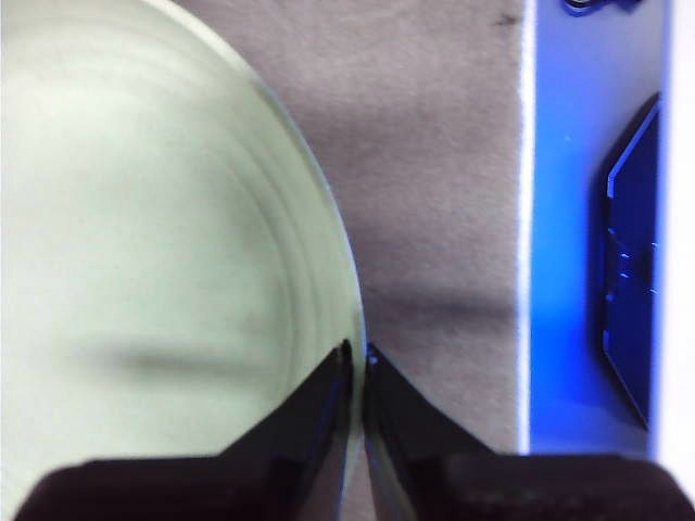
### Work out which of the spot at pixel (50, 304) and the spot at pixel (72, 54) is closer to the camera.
The spot at pixel (72, 54).

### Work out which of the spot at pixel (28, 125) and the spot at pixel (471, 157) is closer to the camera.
The spot at pixel (28, 125).

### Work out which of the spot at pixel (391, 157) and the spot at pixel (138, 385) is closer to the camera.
The spot at pixel (138, 385).

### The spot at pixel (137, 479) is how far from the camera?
2.2in.

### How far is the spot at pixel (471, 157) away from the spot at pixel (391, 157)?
1.5in.

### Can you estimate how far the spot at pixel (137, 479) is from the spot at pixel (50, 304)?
5.7in.

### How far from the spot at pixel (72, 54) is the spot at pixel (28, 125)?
1.1in.

